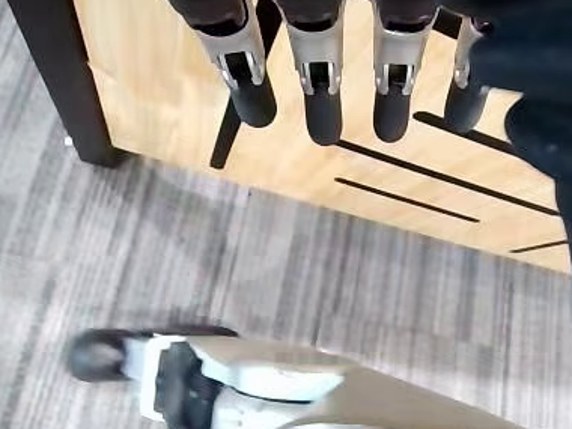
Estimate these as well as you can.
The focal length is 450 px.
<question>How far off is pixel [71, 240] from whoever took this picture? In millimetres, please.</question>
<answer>Close to 638 millimetres.</answer>
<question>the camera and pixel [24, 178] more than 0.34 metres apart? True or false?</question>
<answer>True</answer>
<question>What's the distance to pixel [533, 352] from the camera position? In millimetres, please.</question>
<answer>Somewhere near 741 millimetres.</answer>
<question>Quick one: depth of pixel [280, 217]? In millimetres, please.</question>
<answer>About 705 millimetres.</answer>
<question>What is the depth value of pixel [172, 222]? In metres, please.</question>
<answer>Looks like 0.67 metres.</answer>
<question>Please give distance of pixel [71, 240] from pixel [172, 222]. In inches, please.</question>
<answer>roughly 5 inches</answer>
